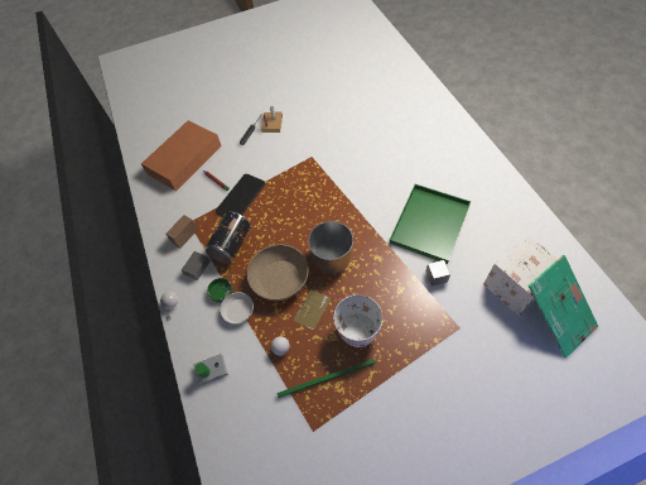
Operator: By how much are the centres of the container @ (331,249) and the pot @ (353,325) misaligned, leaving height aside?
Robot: 19.7 centimeters
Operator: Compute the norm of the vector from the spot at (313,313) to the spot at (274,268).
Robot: 15.2 centimeters
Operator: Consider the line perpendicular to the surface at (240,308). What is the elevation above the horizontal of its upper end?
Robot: 90°
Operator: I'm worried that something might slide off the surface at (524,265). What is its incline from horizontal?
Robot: 0°
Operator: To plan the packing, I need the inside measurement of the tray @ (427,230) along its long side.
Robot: 17.9 centimeters
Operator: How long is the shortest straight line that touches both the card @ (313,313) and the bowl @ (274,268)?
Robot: 2.4 centimeters
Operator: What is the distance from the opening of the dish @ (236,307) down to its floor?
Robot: 1.8 centimeters
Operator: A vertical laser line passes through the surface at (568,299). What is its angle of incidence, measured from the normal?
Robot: 41°
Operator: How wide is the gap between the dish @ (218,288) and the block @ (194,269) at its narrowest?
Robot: 4.1 centimeters
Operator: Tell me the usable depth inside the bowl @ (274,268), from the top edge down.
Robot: 3.7 centimeters
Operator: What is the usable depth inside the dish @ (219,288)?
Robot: 1.7 centimeters
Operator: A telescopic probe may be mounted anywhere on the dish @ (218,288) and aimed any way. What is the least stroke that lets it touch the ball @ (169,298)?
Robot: 6.9 centimeters
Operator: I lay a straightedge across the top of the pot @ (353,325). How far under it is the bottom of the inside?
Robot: 7.8 centimeters
